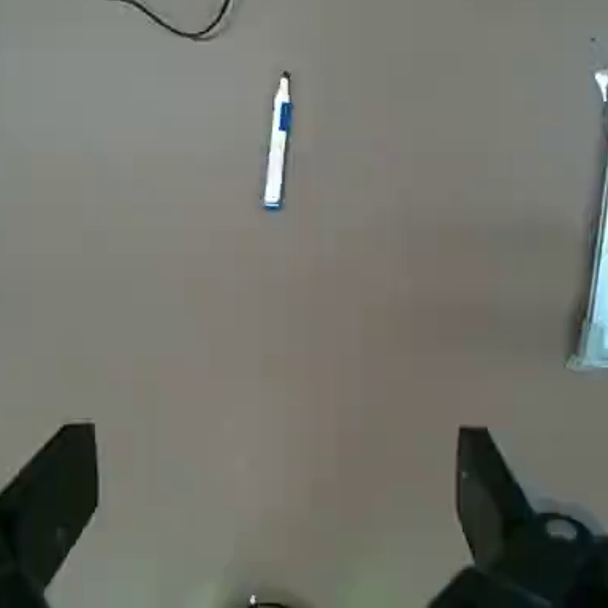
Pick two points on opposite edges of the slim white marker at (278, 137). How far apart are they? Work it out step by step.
True size: about 13.5 cm
Opposite edges: (271, 208), (285, 73)
Apparent size = sqrt((285 - 271)^2 + (208 - 73)^2) = 136 px
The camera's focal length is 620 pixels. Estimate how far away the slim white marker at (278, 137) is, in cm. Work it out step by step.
Distance from the camera = focal length * true size / apparent size = 620 * 13.5 / 136 = 61.5 cm
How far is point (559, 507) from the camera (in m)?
0.654
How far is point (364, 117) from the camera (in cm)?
61.1
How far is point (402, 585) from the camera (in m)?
0.675
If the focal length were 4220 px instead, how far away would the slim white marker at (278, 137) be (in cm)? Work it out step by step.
Distance from the camera = focal length * true size / apparent size = 4220 * 13.5 / 136 = 418.9 cm
